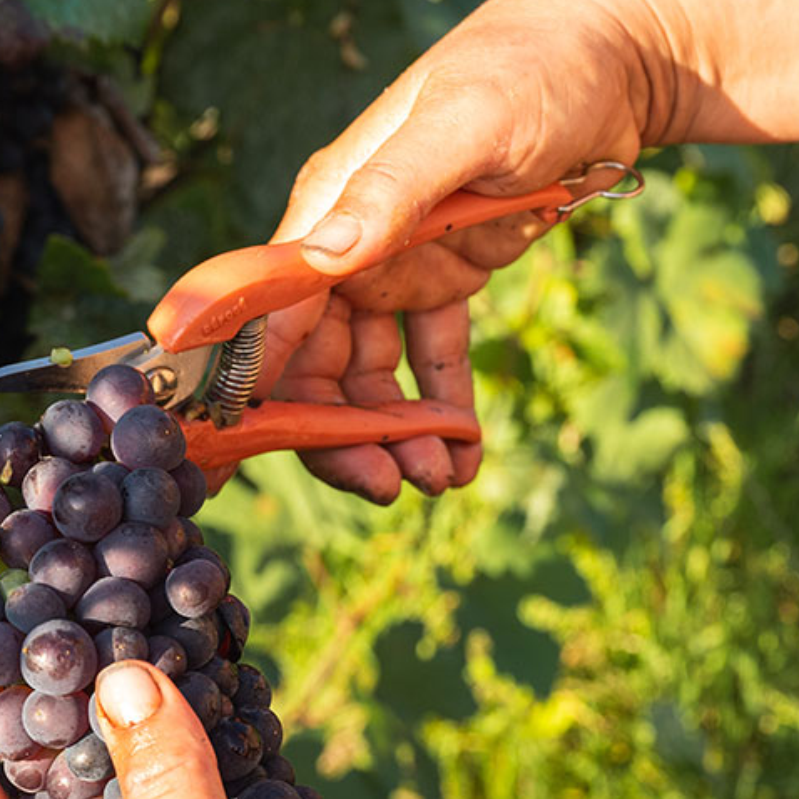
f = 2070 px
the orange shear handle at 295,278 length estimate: 5 inches
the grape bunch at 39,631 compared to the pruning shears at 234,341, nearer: the grape bunch
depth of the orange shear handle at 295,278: 23 inches
